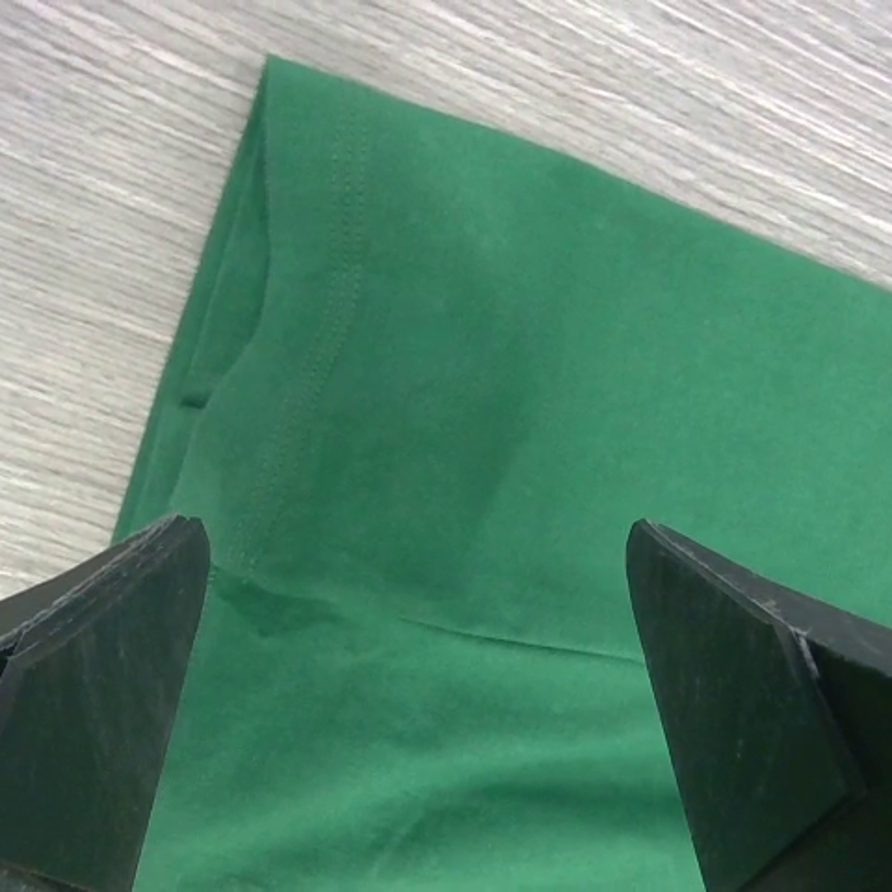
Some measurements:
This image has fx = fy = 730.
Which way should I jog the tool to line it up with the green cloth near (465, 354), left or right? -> right
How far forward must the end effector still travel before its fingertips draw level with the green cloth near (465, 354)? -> 0.066 meters
